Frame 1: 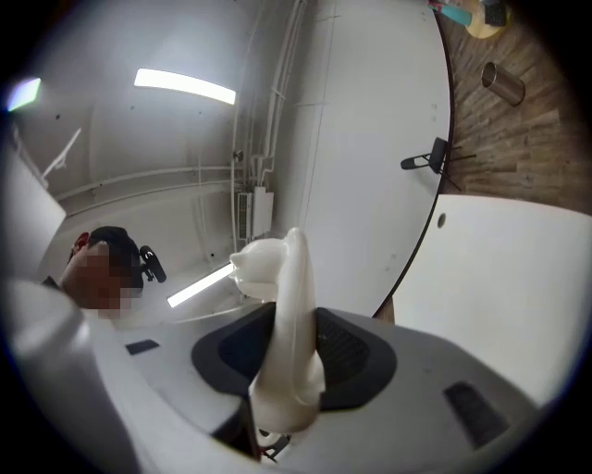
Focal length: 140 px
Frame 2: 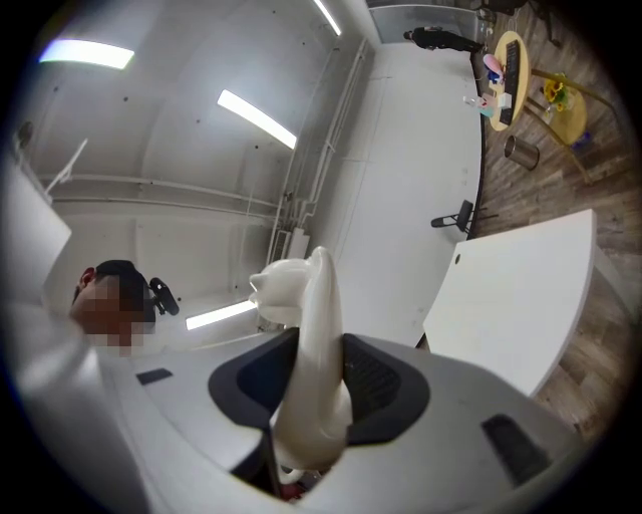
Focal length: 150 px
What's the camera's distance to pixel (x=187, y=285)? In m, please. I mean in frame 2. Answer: 1.84
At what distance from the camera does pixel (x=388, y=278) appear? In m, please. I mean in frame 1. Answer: 2.27
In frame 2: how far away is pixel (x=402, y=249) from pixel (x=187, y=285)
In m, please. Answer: 3.57
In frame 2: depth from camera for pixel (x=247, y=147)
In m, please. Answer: 2.08
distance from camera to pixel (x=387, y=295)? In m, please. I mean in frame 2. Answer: 2.59
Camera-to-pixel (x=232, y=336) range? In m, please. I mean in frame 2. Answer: 2.67
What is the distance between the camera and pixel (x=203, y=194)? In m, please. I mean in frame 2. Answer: 1.74
